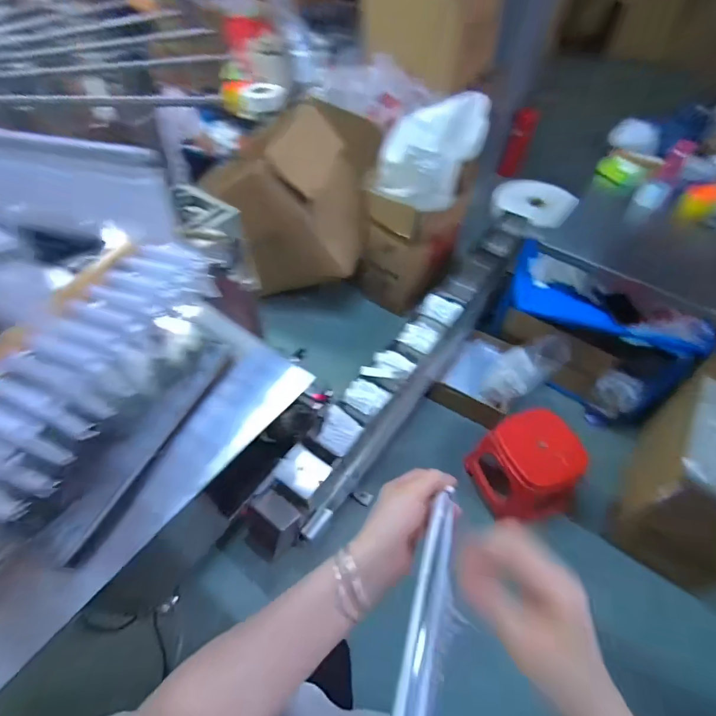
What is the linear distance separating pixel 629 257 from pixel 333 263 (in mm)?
1196

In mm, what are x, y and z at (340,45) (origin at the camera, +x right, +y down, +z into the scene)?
(-96, -1713, 2221)

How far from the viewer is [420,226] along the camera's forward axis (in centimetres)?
162.2

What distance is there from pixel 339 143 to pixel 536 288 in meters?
1.03

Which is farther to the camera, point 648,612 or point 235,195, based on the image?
point 235,195

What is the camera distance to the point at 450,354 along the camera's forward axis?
161.4 centimetres

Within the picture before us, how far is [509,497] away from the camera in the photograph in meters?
1.33

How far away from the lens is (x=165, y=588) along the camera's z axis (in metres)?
1.16

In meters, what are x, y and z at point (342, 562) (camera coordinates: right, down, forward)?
(-0.014, 0.178, 0.353)

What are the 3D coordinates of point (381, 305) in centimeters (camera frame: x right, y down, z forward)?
(10.7, -23.9, 184.9)

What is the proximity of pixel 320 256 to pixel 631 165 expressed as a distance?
4.091ft

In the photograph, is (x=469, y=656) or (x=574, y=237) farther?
(x=574, y=237)

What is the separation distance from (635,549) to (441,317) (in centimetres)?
93.4

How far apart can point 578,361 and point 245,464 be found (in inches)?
49.01

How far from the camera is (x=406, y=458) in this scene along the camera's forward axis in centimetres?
164.1

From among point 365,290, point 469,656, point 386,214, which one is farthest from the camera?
point 365,290

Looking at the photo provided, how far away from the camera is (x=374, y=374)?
1.30m

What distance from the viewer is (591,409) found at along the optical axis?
151.8 centimetres

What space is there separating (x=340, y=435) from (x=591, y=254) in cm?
131.6

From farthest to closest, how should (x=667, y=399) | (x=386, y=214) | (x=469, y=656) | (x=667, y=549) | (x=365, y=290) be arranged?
(x=365, y=290) → (x=386, y=214) → (x=667, y=399) → (x=667, y=549) → (x=469, y=656)

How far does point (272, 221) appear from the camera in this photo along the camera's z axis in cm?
156.7

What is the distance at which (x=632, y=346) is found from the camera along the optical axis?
1.36m

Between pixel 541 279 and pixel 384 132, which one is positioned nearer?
pixel 541 279
